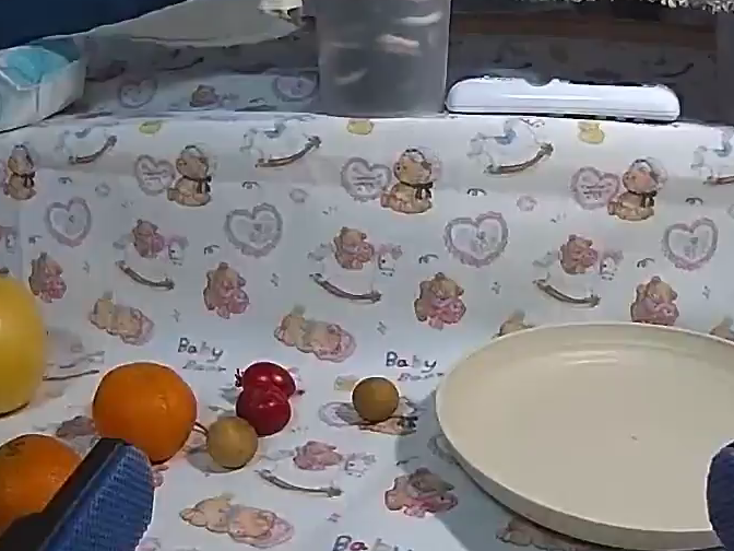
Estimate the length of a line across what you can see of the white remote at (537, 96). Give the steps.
Physical span ≈ 13.9 cm
Edges: (449, 93), (678, 103)
Apparent span = √((678 - 449)² + (103 - 93)²) = 229 px
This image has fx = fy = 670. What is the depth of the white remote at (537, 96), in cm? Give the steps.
Distance = focal length × physical span / apparent span = 670 × 13.9 / 229 = 40.7 cm
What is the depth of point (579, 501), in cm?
26.2
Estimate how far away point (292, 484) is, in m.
0.28
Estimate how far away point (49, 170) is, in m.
0.39
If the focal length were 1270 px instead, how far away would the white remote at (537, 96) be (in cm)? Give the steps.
Distance = focal length × physical span / apparent span = 1270 × 13.9 / 229 = 77.1 cm
